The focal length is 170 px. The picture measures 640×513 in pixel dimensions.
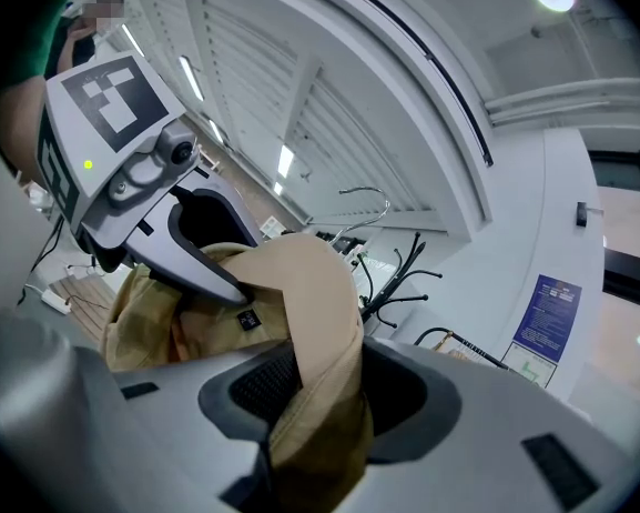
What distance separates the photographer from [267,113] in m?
2.05

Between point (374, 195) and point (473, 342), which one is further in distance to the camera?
point (374, 195)

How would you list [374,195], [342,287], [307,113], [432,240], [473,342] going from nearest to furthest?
[342,287] < [473,342] < [432,240] < [307,113] < [374,195]

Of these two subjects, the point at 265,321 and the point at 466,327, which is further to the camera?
the point at 466,327

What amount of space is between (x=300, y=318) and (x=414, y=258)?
0.73 meters

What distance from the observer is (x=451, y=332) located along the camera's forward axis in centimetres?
68.2

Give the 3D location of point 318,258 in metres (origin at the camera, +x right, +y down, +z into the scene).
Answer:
(-0.001, 0.001, 0.107)

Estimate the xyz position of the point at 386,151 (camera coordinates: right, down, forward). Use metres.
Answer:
(0.646, -1.039, 1.417)

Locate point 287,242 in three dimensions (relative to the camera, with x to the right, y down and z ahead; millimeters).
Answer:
(-23, -10, 117)

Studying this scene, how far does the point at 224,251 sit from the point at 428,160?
50.48 inches

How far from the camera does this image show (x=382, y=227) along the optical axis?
2361 millimetres

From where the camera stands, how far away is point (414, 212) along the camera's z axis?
181.4cm

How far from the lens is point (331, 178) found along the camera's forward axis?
269.5 centimetres

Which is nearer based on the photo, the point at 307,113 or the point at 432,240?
the point at 432,240

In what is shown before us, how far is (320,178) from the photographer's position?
2.94 m

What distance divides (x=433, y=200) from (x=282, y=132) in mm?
2137

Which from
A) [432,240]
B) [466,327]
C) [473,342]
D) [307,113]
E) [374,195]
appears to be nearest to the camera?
[473,342]

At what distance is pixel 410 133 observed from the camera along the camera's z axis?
84.3 centimetres

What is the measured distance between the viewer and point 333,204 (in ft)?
11.59

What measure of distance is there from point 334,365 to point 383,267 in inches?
43.69

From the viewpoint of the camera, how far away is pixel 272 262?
0.11 meters

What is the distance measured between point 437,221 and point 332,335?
1866 mm

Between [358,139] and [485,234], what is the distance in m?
1.54
